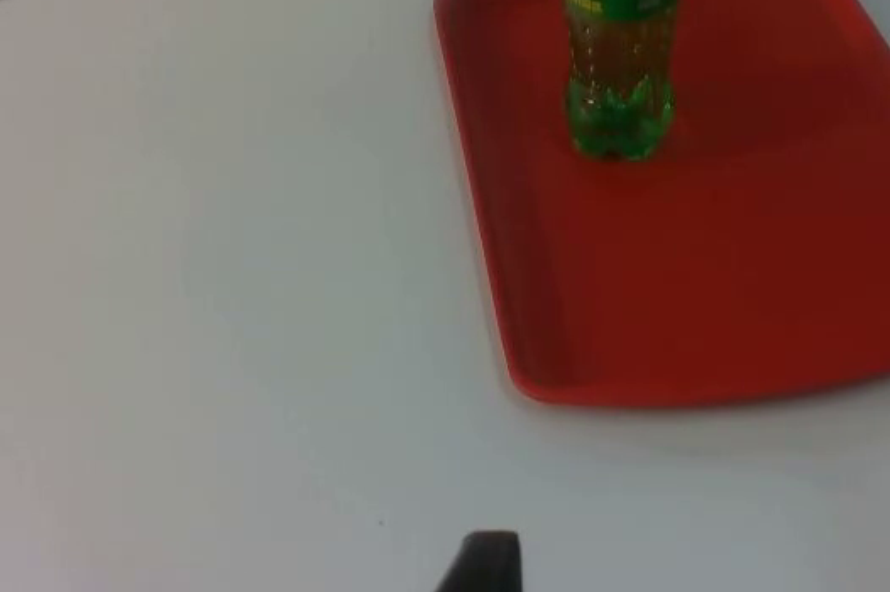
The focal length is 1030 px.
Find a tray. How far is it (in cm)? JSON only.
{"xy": [796, 266], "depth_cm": 51.9}
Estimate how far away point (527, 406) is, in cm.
47.5
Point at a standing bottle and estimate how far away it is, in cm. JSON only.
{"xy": [621, 29], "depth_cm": 50.7}
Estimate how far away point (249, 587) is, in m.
0.425
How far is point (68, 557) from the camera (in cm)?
43.7
